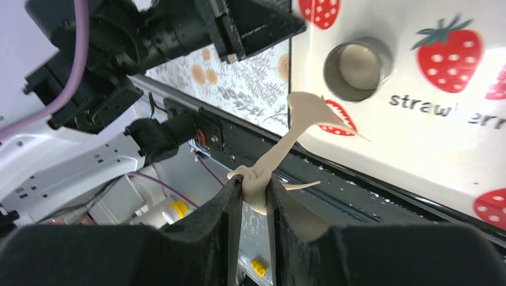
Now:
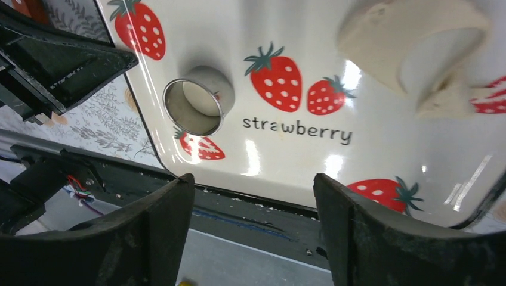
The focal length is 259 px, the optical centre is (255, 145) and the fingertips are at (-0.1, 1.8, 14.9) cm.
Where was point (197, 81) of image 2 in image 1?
[370, 47]
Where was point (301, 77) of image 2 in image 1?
[481, 55]
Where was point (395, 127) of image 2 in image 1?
out of view
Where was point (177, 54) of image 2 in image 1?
[345, 25]
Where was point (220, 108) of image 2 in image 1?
[379, 80]
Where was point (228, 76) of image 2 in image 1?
[391, 49]
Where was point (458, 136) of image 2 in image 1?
out of view
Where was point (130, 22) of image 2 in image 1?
out of view
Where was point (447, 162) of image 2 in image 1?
out of view
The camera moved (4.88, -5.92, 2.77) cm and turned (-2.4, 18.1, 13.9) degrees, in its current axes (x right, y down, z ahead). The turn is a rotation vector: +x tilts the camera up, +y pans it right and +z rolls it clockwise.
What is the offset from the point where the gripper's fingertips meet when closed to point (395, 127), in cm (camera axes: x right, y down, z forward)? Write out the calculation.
In image 1: out of view, so can't triangulate
Estimated depth ≈ 22.1 cm
Right of the camera = (x - centre x) × depth / focal length = (395 - 255) × 22.1 / 259 = 11.9 cm
Down from the camera = (y - centre y) × depth / focal length = (127 - 145) × 22.1 / 259 = -1.5 cm
From the fingertips = (right, down, depth) - fingertips = (11.9, -1.5, 22.1) - (-0.1, 1.8, 14.9) = (12.0, -3.3, 7.2) cm
Between the fingers? no
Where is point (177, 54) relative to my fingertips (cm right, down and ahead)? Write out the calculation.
In image 1: (345, 25)
Lens distortion: small
With the camera's turn undone = (345, 25) rotated by (2.4, -18.1, -13.9) degrees = (230, 9)
Shift in x = 230 - 177 = 53 px
Pixels from centre = 230 - 255 = -25 px
Depth = (focal length × move right - pixels from centre × move ahead) / shift = (259 × 4.88 - (-25) × 2.77) / 53 = (1263.92 - (-69.25)) / 53 = 1333.17 / 53 = 25.2 cm
Right of the camera = (x - centre x) × depth / focal length = (177 - 255) × 25.2 / 259 = -7.6 cm
Down from the camera = (y - centre y) × depth / focal length = (54 - 145) × 25.2 / 259 = -8.9 cm
From the fingertips = (right, down, depth) - fingertips = (-7.6, -8.9, 25.2) - (-0.1, 1.8, 14.9) = (-7.5, -10.7, 10.3) cm
Between the fingers? no
